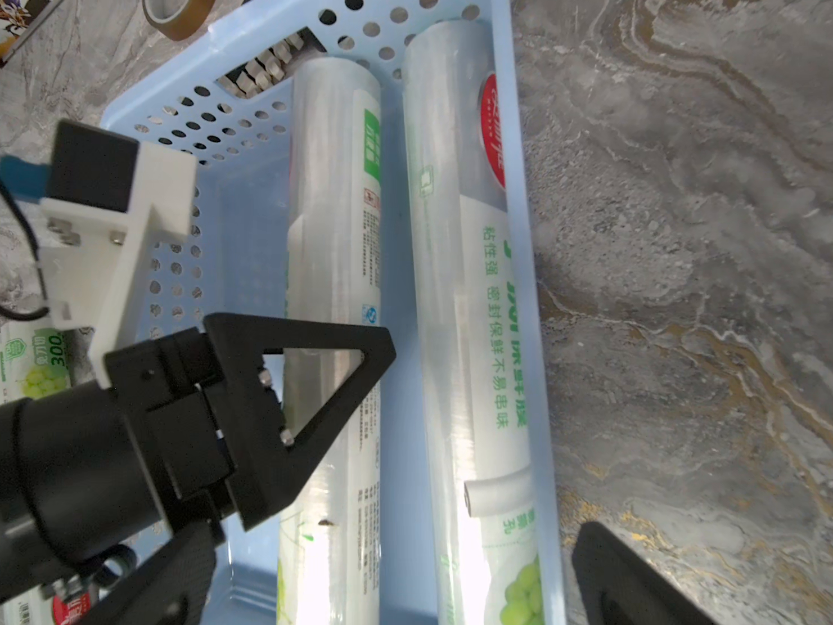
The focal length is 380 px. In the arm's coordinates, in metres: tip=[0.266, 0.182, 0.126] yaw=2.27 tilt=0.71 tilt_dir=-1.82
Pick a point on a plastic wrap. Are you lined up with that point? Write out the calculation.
Plastic wrap: pixel (331, 549)
Going straight down, the gripper lands at: (477, 479)
Offset right in the picture ≈ -0.058 m
Offset up in the picture ≈ -0.031 m
Picture right, in the arm's axes = (cos(yaw), sin(yaw)) = (cos(2.27), sin(2.27)) = (-0.644, 0.765)
Picture up, in the arm's axes = (-sin(yaw), cos(yaw)) = (-0.765, -0.644)
Move = offset right × picture right + offset up × picture up = -0.058 × (-0.644, 0.765) + (-0.031) × (-0.765, -0.644) = (0.061, -0.024) m
New position = tip + move = (0.266, 0.182) + (0.061, -0.024) = (0.327, 0.158) m
Length of the move = √(0.061² + (-0.024)²) = 0.066 m
Lined up (within 0.02 m)? 0.066 ≥ 0.02, so no
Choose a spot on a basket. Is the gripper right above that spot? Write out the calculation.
Basket: pixel (221, 273)
Going straight down, the gripper lands at: (477, 479)
Offset right in the picture ≈ -0.219 m
Offset up in the picture ≈ 0.112 m
Picture right, in the arm's axes = (cos(yaw), sin(yaw)) = (cos(2.27), sin(2.27)) = (-0.644, 0.765)
Picture up, in the arm's axes = (-sin(yaw), cos(yaw)) = (-0.765, -0.644)
Move = offset right × picture right + offset up × picture up = -0.219 × (-0.644, 0.765) + 0.112 × (-0.765, -0.644) = (0.055, -0.240) m
New position = tip + move = (0.266, 0.182) + (0.055, -0.240) = (0.321, -0.058) m
Length of the move = √(0.055² + (-0.240)²) = 0.246 m
Lined up (within 0.02 m)? 0.246 ≥ 0.02, so no
